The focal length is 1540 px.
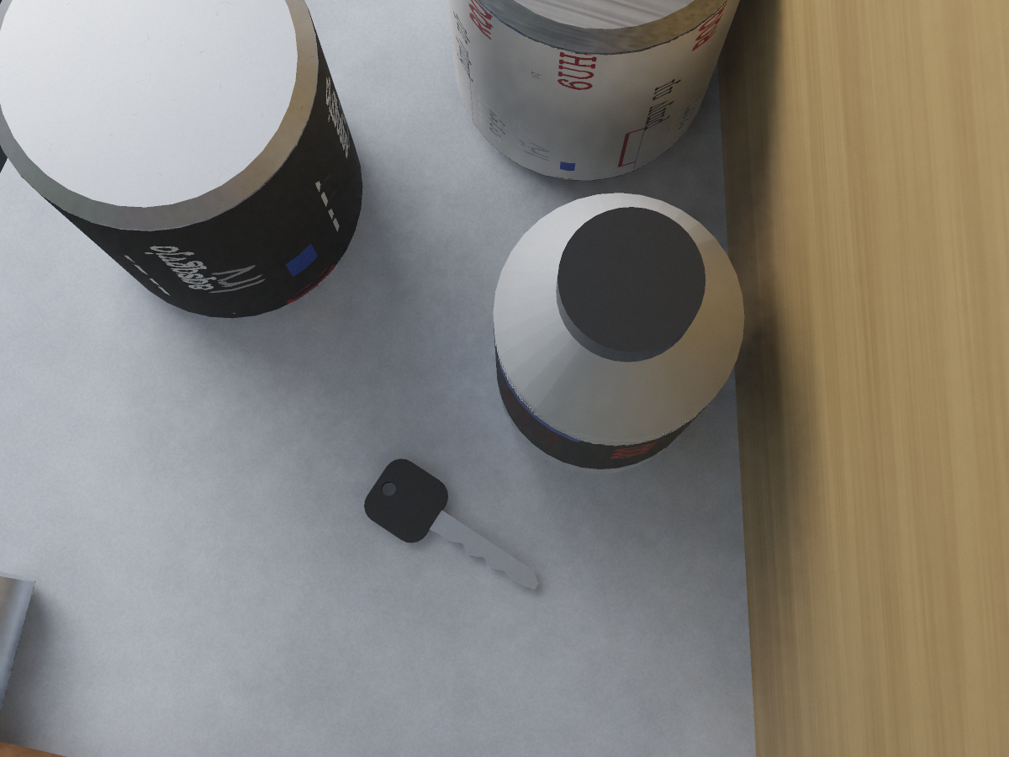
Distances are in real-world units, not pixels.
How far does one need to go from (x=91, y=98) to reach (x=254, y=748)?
18.5 centimetres

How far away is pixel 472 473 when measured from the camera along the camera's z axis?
0.432 meters

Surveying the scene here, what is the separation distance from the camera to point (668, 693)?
42.2 cm

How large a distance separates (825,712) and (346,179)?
0.595 ft

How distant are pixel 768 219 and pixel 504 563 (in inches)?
4.80

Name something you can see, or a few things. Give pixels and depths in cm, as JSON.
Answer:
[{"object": "key", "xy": [427, 514], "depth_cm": 42.7}]

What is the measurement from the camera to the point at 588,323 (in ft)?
1.019

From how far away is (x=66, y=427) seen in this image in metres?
0.434

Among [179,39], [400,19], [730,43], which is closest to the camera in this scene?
[179,39]

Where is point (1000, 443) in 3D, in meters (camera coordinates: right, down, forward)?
(0.066, 0.009, 0.203)

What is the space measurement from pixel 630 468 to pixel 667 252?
0.127m

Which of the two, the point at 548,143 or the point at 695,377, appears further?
the point at 548,143

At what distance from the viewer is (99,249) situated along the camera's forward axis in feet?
1.449

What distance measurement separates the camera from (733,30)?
417 millimetres

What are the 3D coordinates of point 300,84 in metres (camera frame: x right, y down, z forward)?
(-0.044, -0.064, 0.335)

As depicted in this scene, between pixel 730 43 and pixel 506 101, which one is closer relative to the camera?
pixel 506 101

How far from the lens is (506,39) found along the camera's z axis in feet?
1.146

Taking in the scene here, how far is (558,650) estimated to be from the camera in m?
0.424
